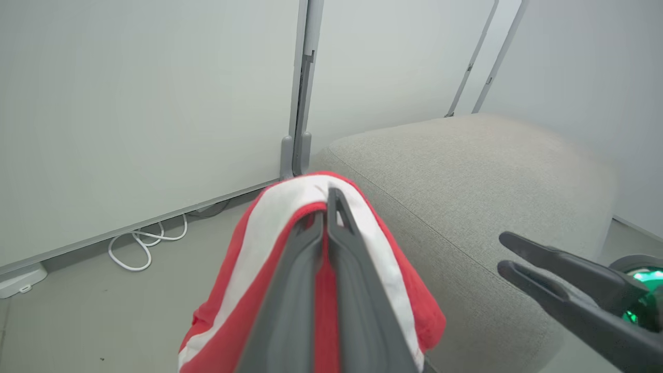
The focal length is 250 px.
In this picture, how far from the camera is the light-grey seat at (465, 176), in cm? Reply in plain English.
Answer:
The range from the camera to the light-grey seat at (465, 176) is 50.8 centimetres.
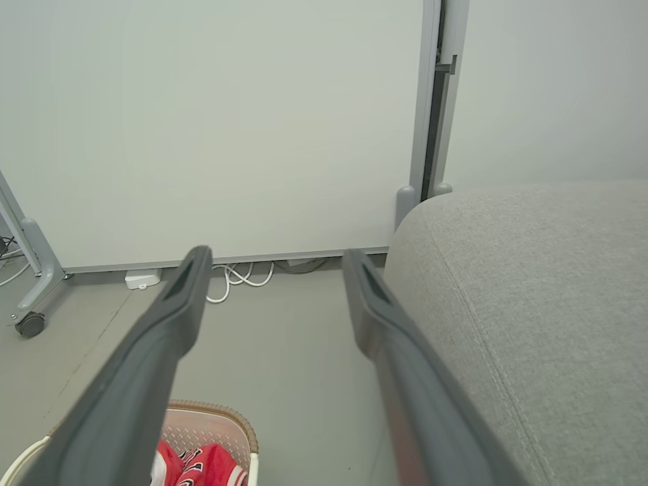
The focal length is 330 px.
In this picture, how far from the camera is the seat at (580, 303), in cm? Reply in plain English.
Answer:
The range from the camera to the seat at (580, 303) is 28.2 centimetres.
